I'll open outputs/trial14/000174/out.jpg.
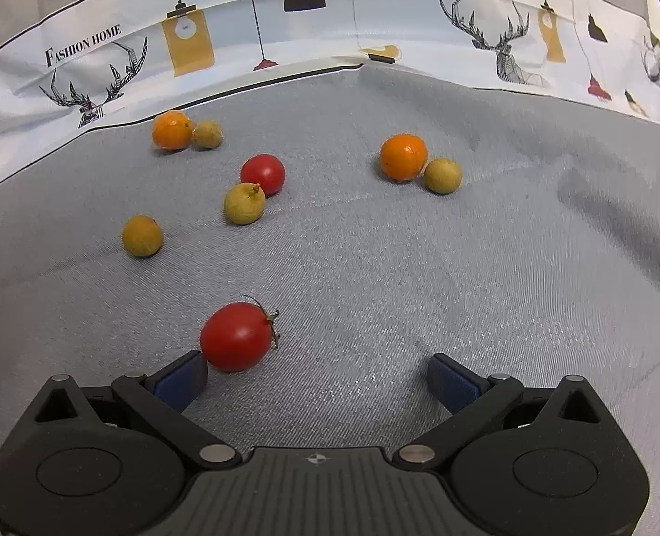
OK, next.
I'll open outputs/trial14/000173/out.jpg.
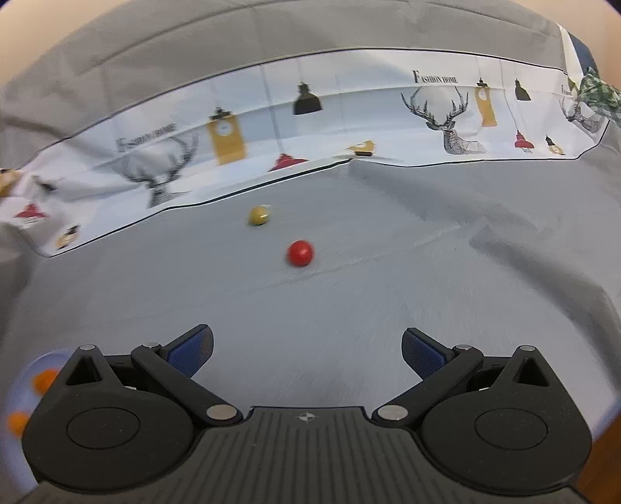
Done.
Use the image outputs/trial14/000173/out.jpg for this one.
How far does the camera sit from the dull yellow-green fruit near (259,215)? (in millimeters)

393 mm

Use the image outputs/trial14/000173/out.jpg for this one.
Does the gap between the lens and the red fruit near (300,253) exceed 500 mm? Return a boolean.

false

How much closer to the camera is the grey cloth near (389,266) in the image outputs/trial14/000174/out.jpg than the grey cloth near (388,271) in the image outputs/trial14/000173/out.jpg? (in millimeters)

142 mm

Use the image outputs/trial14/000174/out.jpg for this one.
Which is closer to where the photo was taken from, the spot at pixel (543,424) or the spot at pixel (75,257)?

the spot at pixel (543,424)

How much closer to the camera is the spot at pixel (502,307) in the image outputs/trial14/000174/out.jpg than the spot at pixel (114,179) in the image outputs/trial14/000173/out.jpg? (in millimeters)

326 mm

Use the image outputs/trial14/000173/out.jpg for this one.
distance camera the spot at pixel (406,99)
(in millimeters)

511 mm

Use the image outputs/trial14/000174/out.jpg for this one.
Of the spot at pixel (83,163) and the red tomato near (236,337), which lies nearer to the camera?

the red tomato near (236,337)

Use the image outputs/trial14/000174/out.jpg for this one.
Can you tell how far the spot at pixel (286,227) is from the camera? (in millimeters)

201 mm

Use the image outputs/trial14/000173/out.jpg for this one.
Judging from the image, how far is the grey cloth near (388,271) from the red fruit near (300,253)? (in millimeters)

104 mm

